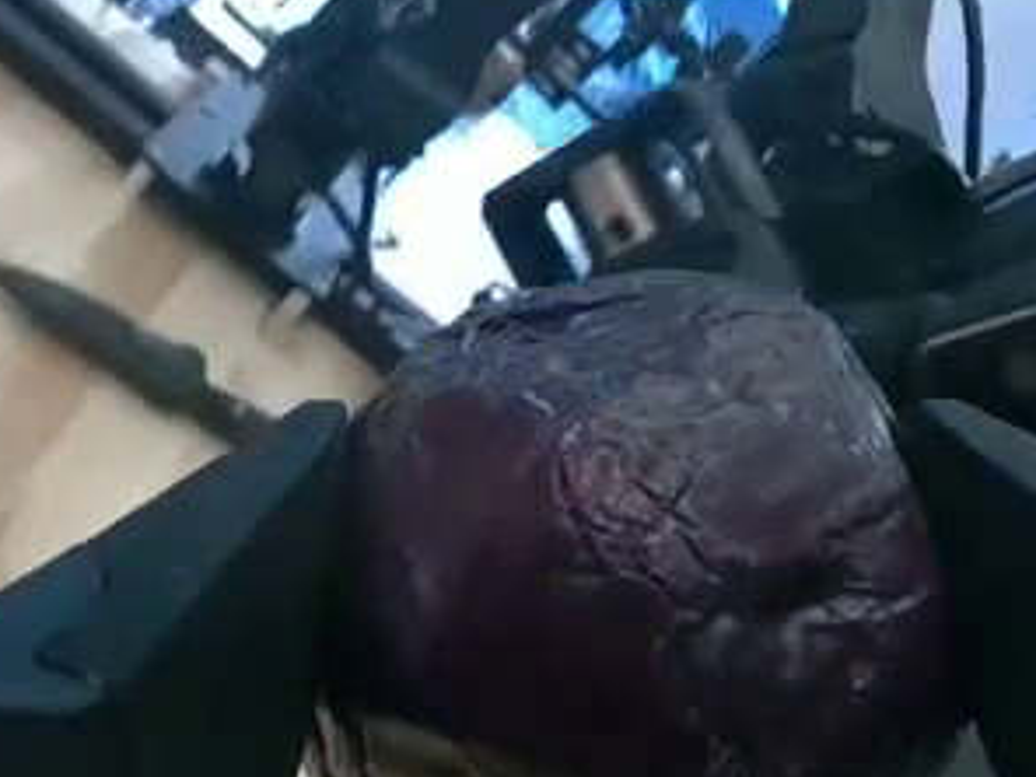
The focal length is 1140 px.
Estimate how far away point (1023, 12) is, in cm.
385.9
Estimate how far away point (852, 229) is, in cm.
30.3
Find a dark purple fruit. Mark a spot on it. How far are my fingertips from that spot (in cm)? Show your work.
Where the fingertips would meet: at (648, 455), depth ~ 11.0 cm
Dark purple fruit: at (649, 533), depth ~ 8.4 cm
Ahead = object depth - fingertip depth = 8.4 - 11.0 = -2.6 cm
Right of the fingertips ~ -0.2 cm
Down from the fingertips ~ 0.1 cm
Distance = sqrt(ahead**2 + right**2 + down**2) = sqrt((-2.6)**2 + (-0.2)**2 + 0.1**2) = 2.6 cm
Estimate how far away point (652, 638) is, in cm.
8.3
